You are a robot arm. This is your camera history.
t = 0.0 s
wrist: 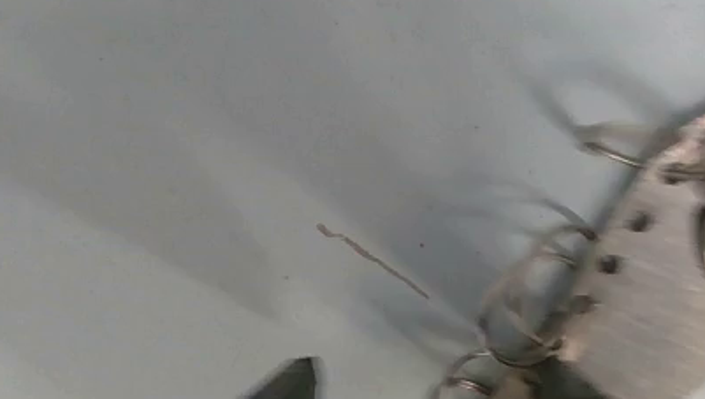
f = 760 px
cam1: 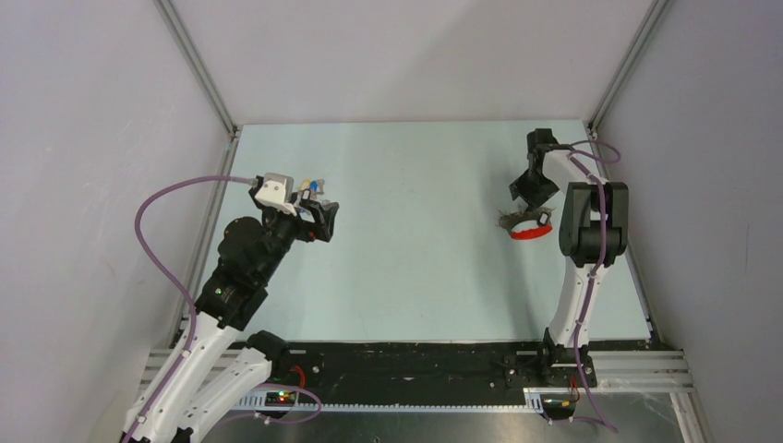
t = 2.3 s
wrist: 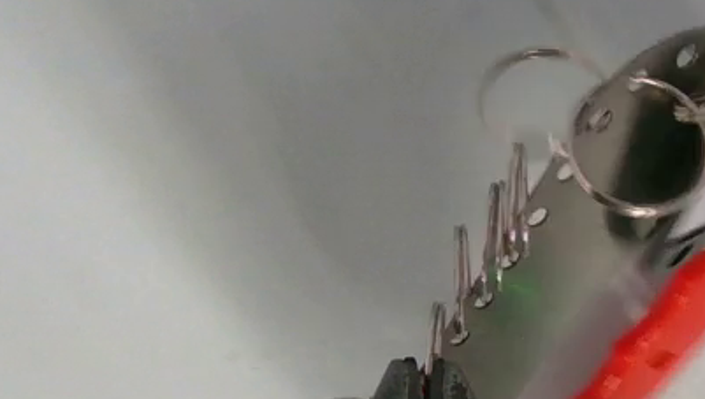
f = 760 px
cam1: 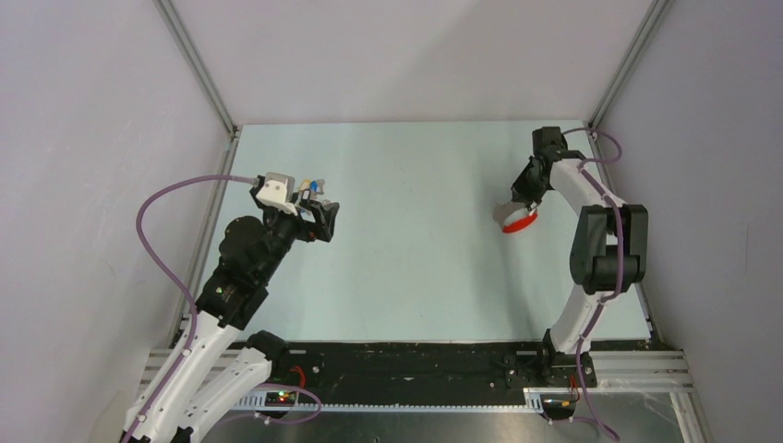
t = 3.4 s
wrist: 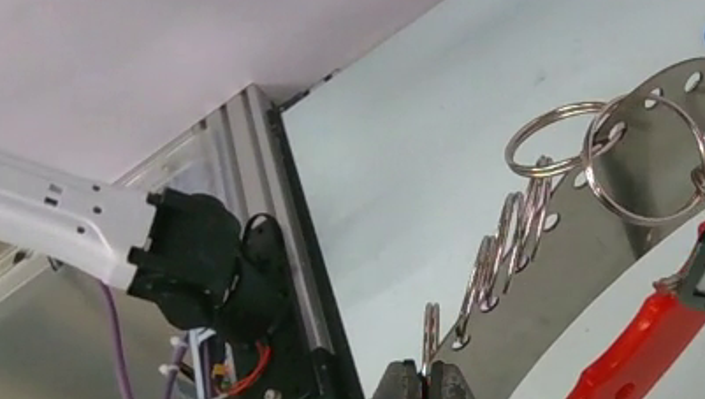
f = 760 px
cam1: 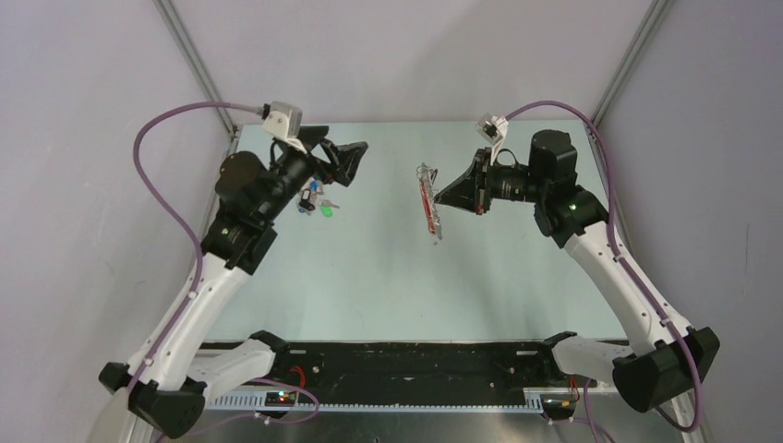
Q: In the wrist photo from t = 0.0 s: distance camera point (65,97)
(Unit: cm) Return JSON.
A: {"result_cm": 14.5}
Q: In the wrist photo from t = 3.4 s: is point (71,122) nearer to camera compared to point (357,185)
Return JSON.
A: {"result": false}
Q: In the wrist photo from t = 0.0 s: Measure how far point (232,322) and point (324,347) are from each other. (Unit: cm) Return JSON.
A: {"result_cm": 2.0}
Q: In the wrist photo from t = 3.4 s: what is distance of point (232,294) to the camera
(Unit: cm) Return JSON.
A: {"result_cm": 59.3}
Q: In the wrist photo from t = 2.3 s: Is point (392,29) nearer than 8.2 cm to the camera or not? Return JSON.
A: {"result": false}
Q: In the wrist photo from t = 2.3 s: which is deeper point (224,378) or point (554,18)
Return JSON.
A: {"result": "point (224,378)"}
